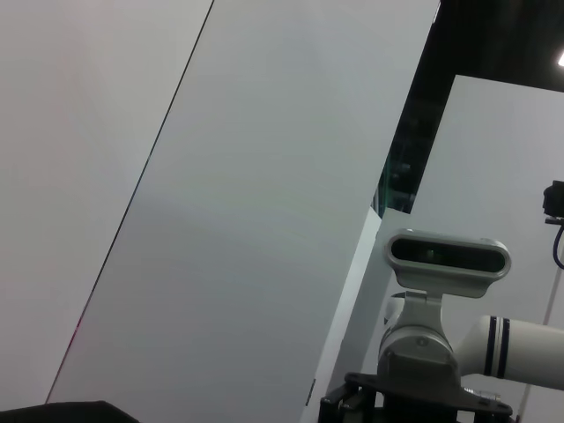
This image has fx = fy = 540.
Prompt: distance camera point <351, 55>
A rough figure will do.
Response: 95 centimeters

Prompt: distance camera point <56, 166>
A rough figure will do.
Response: 73 centimeters

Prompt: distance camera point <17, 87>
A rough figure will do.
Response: 64 centimeters

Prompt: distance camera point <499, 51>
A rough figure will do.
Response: 416 centimeters

